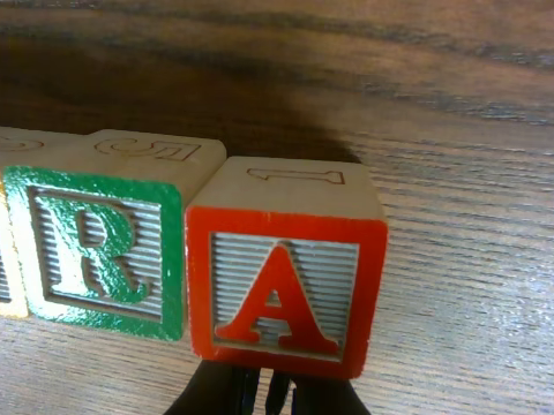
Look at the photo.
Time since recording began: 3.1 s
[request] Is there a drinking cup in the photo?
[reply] No, there isn't
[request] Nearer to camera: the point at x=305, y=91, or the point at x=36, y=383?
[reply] the point at x=305, y=91
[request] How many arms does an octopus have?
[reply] An octopus has eight arms.
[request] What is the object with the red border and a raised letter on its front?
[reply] A wooden alphabet block
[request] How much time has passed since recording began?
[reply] 3.1 s
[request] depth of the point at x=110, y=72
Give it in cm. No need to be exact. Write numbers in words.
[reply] eight centimetres
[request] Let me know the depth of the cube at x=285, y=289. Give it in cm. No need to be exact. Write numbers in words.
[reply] six centimetres
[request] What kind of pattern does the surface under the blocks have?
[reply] It has a brown wood grain pattern with darker streaks.
